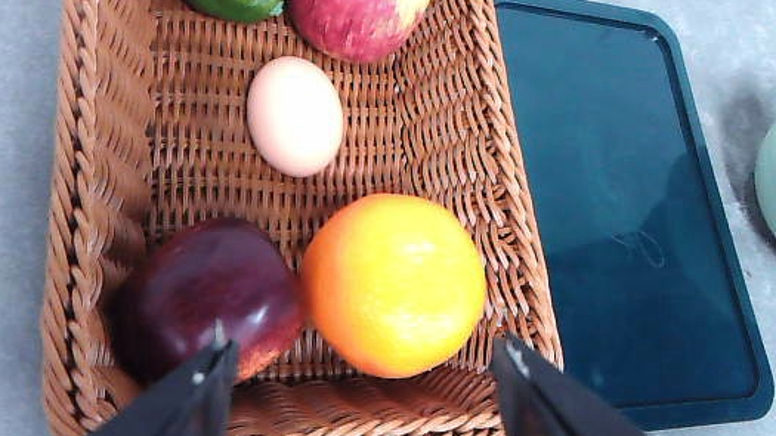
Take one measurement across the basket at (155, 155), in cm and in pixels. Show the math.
Physical span ≈ 19.5 cm
Edge pixels: (55, 162), (521, 162)
Span in the image = 521 - 55 = 466 px
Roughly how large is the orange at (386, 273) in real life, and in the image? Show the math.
Physical span ≈ 7.3 cm
Edge pixels: (331, 218), (459, 347)
Span in the image = sqrt((459 - 331)^2 + (347 - 218)^2) = 182 px
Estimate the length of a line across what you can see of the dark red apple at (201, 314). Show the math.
Physical span ≈ 6.8 cm
Edge pixels: (129, 371), (280, 254)
Span in the image = sqrt((280 - 129)^2 + (371 - 254)^2) = 191 px
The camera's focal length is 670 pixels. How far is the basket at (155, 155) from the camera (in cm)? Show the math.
Depth = focal length * physical span / span in the image = 670 * 19.5 / 466 = 28.0 cm
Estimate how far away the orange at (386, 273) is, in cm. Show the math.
Depth = focal length * physical span / span in the image = 670 * 7.3 / 182 = 26.9 cm
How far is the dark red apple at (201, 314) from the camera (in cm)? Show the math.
Depth = focal length * physical span / span in the image = 670 * 6.8 / 191 = 23.9 cm
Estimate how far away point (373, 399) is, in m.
0.27
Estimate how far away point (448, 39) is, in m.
0.35
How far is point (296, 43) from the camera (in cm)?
35.4
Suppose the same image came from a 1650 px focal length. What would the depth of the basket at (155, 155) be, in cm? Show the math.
Depth = focal length * physical span / span in the image = 1650 * 19.5 / 466 = 69.0 cm
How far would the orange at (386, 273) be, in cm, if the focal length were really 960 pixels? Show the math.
Depth = focal length * physical span / span in the image = 960 * 7.3 / 182 = 38.5 cm
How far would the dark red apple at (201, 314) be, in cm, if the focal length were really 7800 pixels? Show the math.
Depth = focal length * physical span / span in the image = 7800 * 6.8 / 191 = 277.7 cm
